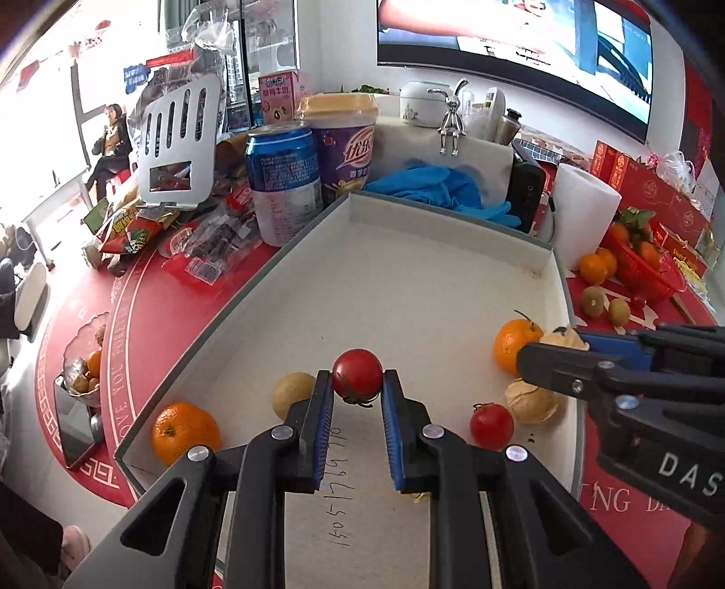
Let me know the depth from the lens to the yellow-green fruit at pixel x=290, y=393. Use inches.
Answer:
4.9 inches.
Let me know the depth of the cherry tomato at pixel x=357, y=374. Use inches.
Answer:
4.3 inches.
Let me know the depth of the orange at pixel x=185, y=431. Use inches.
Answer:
4.0 inches.
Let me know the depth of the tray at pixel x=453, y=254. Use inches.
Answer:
9.3 inches.
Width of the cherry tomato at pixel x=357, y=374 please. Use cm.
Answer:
2.1 centimeters.
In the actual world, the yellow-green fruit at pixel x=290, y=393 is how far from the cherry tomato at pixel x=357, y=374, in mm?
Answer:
38 millimeters.
